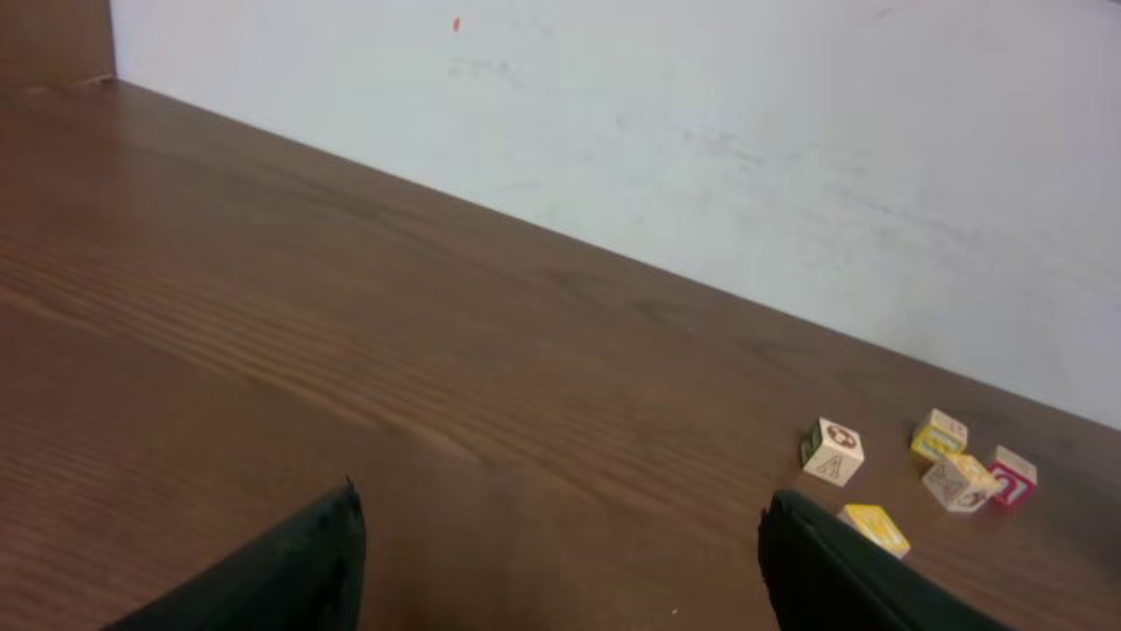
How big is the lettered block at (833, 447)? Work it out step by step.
Real size ≈ 3.9 cm
Edges: (821, 477), (843, 426)
Size in the image = √((843 − 821)² + (477 − 426)²) = 56 px
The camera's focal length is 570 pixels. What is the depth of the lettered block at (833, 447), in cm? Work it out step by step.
Distance from the camera = focal length × real size / size in the image = 570 × 3.9 / 56 = 39.7 cm
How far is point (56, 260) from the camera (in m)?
0.349
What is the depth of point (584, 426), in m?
0.371
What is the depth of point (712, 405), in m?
0.434
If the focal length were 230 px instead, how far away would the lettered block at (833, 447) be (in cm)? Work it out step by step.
Distance from the camera = focal length × real size / size in the image = 230 × 3.9 / 56 = 16.0 cm
